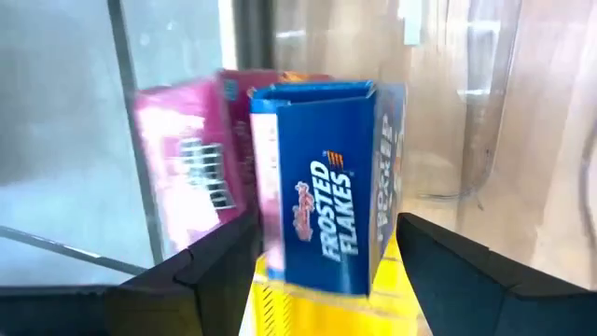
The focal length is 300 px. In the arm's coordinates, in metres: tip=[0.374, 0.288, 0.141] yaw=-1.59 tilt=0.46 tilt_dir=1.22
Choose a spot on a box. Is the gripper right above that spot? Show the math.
Box: pixel (326, 125)
Where the gripper would land: (329, 223)
Offset right in the picture: about 0.004 m
Offset up in the picture: about 0.036 m
Picture right, in the arm's axes = (cos(yaw), sin(yaw)) = (cos(-1.59), sin(-1.59)) = (-0.019, -1.000)
Picture up, in the arm's axes = (-sin(yaw), cos(yaw)) = (1.000, -0.019)
Move = offset right * picture right + offset up * picture up = 0.004 * (-0.019, -1.000) + 0.036 * (1.000, -0.019) = (0.036, -0.005) m
Goal = tip + move = (0.374, 0.288) + (0.036, -0.005) = (0.410, 0.283) m
Distance to move = sqrt(0.036^2 + (-0.005)^2) = 0.036 m
Lined up (within 0.02 m)? 0.036 >= 0.02, so no
